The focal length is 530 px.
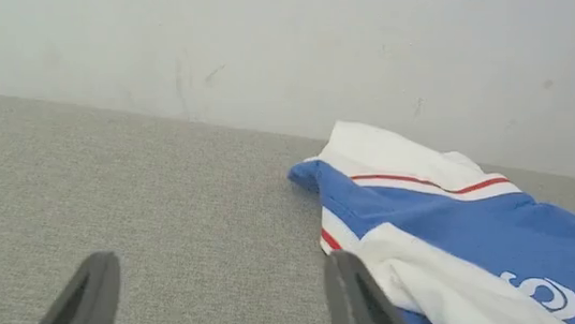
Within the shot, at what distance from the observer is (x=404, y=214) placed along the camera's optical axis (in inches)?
12.72

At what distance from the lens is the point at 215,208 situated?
32.6 cm

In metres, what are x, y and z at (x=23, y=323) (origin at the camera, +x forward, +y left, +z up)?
(0.231, 0.122, -0.075)

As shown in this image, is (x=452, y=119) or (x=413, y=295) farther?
(x=452, y=119)

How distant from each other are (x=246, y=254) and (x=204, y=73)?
33.4cm

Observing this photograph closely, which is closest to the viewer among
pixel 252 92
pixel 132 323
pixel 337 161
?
pixel 132 323

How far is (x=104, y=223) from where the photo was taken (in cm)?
29.8

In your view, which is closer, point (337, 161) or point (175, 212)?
point (175, 212)

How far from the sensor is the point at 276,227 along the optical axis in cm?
31.5

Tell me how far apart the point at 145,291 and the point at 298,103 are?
37.6 centimetres

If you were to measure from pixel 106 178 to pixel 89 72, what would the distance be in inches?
11.14

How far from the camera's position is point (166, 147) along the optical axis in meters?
0.399

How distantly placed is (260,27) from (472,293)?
392 millimetres

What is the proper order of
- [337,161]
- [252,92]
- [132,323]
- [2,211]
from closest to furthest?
1. [132,323]
2. [2,211]
3. [337,161]
4. [252,92]

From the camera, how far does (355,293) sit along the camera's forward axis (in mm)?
92

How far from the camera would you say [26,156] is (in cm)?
35.7

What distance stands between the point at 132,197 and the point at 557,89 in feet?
1.556

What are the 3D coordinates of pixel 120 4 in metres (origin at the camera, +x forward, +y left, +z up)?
(0.541, 0.173, 0.162)

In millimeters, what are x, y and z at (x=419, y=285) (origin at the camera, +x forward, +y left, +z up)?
(239, -59, -56)

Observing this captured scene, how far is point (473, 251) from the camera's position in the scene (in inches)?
12.59

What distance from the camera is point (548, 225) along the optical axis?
344 mm

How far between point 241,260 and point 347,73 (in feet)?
1.118

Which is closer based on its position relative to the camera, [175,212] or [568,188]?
[175,212]
